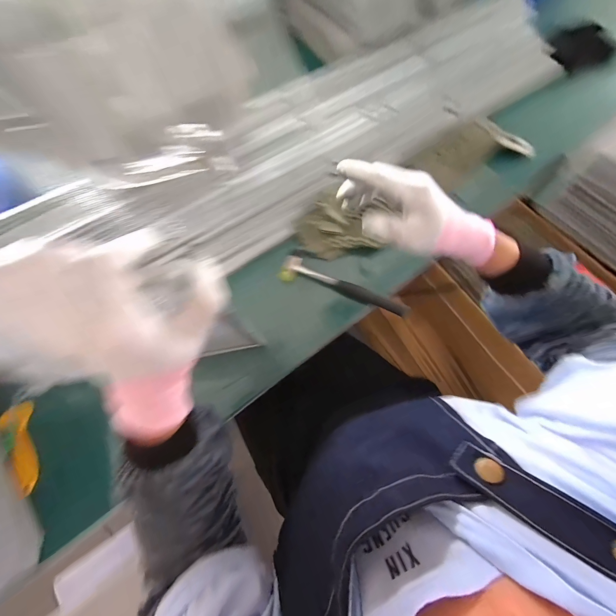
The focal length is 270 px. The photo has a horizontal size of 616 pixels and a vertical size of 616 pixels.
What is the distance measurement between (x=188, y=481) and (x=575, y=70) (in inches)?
48.11

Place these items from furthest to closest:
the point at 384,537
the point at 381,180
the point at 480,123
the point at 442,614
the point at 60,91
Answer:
the point at 480,123
the point at 60,91
the point at 381,180
the point at 384,537
the point at 442,614

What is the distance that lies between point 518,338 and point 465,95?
0.695 metres

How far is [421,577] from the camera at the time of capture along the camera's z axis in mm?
173

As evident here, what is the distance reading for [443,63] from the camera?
26.44 inches

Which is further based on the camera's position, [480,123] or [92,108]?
[480,123]

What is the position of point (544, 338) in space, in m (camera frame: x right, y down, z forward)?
(0.280, 0.036, 0.317)

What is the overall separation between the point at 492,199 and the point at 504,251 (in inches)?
15.97

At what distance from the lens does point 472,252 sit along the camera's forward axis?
28.5cm

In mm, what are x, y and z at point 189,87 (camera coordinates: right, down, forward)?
(-212, -393, 476)

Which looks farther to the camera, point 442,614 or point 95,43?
point 95,43

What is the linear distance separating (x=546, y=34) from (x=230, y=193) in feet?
3.085

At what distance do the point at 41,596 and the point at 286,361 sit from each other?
57.34 inches

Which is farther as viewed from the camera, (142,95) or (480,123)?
(480,123)

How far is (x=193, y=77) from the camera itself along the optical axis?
1.551ft

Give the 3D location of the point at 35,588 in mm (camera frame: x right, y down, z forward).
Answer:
(-1046, 1076, 1028)

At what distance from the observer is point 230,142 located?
0.524 m

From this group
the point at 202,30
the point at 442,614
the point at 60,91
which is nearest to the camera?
the point at 442,614

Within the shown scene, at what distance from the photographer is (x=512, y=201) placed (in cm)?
57.6

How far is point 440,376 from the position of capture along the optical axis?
0.906 metres

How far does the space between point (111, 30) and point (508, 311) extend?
0.704 metres

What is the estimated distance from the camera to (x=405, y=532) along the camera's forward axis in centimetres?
19.9

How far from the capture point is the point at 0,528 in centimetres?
34.5
